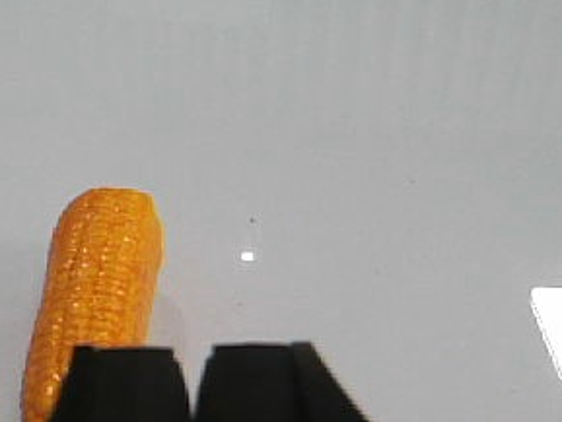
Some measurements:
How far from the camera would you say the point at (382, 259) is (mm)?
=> around 438 millimeters
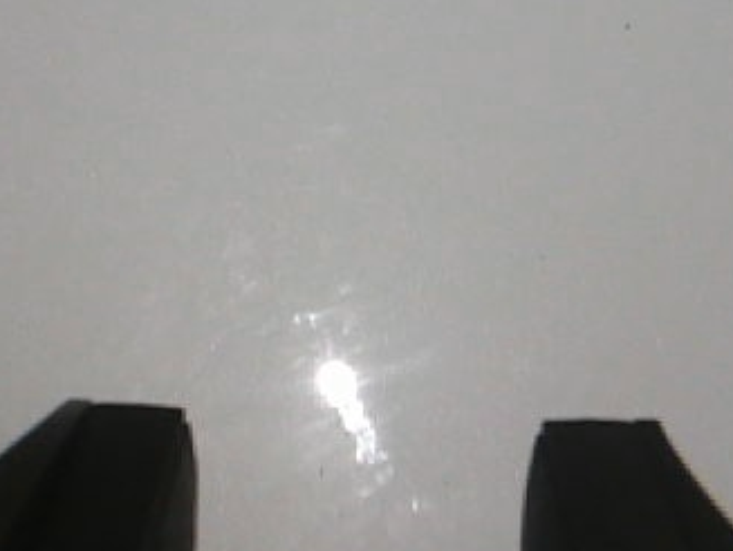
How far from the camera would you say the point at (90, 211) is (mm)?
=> around 497 millimeters
